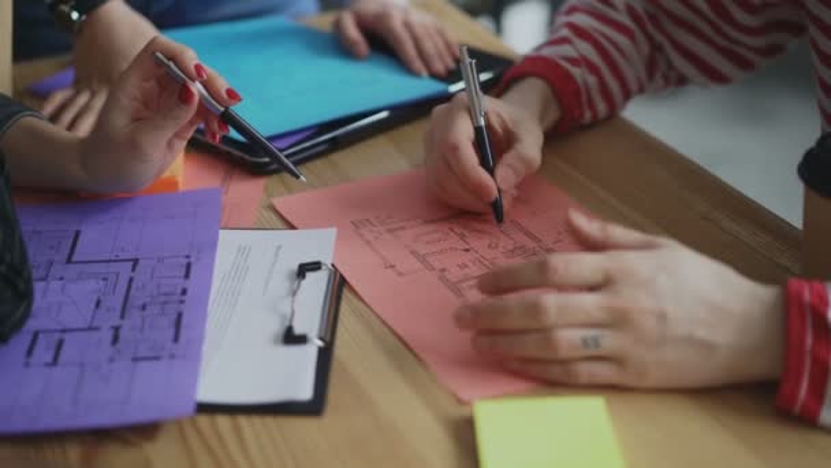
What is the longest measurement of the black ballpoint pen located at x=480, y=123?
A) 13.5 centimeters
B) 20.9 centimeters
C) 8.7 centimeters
A) 13.5 centimeters
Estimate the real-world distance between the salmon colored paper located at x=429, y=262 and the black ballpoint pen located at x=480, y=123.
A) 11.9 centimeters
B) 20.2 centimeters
A) 11.9 centimeters
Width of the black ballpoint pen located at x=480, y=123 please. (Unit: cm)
1.1 centimeters.
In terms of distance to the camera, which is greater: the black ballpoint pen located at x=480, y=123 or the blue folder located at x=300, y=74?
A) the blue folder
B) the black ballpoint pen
A) the blue folder
